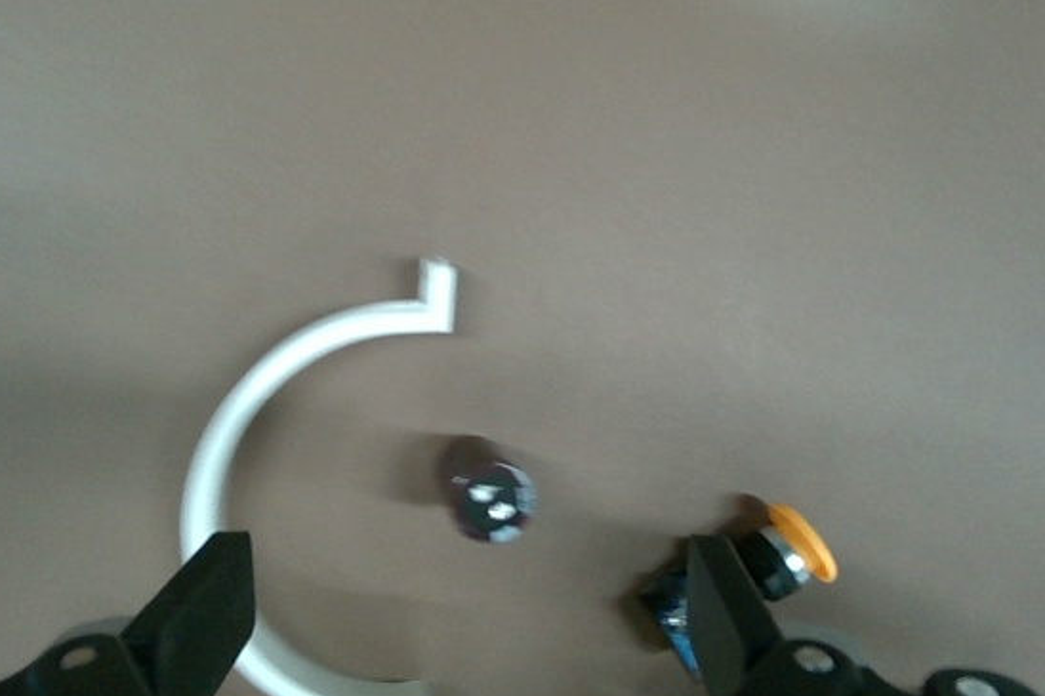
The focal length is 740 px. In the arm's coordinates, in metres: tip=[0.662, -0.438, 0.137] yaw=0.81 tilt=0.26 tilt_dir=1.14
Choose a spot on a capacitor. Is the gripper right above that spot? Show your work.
Capacitor: pixel (489, 491)
Where the gripper would land: (409, 453)
Error right in the image ≈ 0.023 m
Error up in the image ≈ -0.006 m
Image right, in the arm's axes = (cos(yaw), sin(yaw)) = (cos(0.81), sin(0.81)) = (0.689, 0.724)
Image up, in the arm's axes = (-sin(yaw), cos(yaw)) = (-0.724, 0.689)
Move = error right · image right + error up · image up = 0.023 · (0.689, 0.724) + (-0.006) · (-0.724, 0.689) = (0.020, 0.013) m
New position = tip + move = (0.662, -0.438) + (0.020, 0.013) = (0.682, -0.425) m
Length of the move = √(0.020² + 0.013²) = 0.024 m
Lined up (within 0.02 m)? 0.024 ≥ 0.02, so no
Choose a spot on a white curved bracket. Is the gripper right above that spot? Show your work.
White curved bracket: pixel (250, 399)
Where the gripper would land: (409, 453)
Error right in the image ≈ -0.057 m
Error up in the image ≈ 0.028 m
Image right, in the arm's axes = (cos(yaw), sin(yaw)) = (cos(0.81), sin(0.81)) = (0.689, 0.724)
Image up, in the arm's axes = (-sin(yaw), cos(yaw)) = (-0.724, 0.689)
Move = error right · image right + error up · image up = -0.057 · (0.689, 0.724) + 0.028 · (-0.724, 0.689) = (-0.060, -0.022) m
New position = tip + move = (0.662, -0.438) + (-0.060, -0.022) = (0.602, -0.460) m
Length of the move = √((-0.060)² + (-0.022)²) = 0.064 m
Lined up (within 0.02 m)? 0.064 ≥ 0.02, so no
